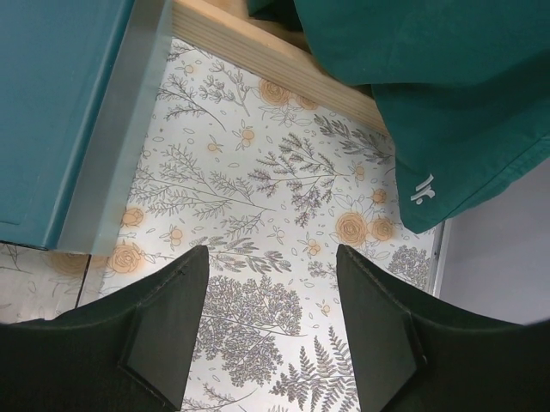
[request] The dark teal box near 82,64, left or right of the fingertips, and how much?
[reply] 10.0 centimetres to the left
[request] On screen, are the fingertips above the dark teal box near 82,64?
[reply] no
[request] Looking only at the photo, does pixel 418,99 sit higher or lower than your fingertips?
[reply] higher
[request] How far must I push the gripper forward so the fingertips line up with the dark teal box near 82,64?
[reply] 8.9 centimetres
